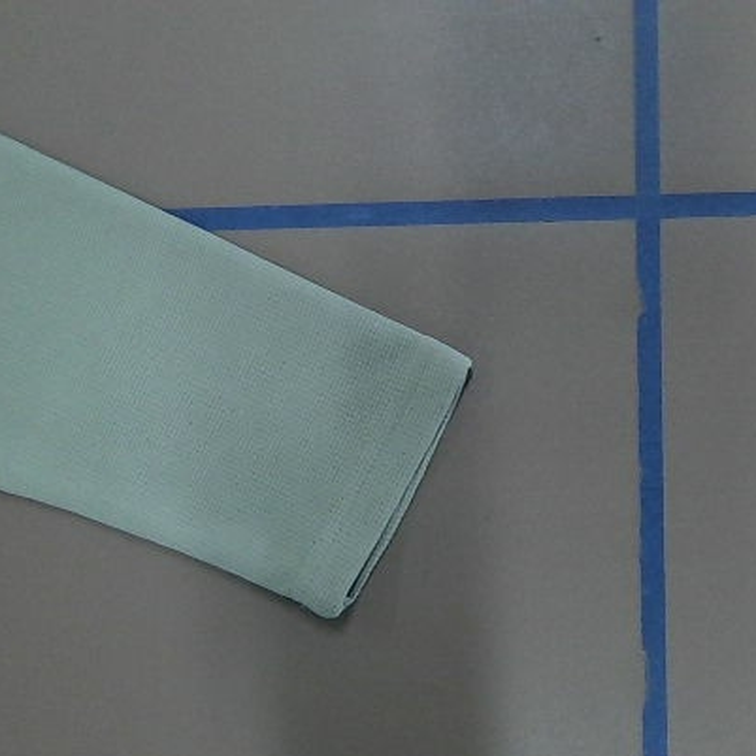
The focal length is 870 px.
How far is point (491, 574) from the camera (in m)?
0.362
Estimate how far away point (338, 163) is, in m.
0.373
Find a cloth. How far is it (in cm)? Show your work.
Position in the image: (102, 362)
Edges: (51, 501), (184, 222)
Apparent span = √((184 − 51)² + (501 − 222)²) = 309 px
True span ≈ 13.2 cm
Depth = focal length × true span / apparent span = 870 × 13.2 / 309 = 37.2 cm
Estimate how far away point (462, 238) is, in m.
0.369
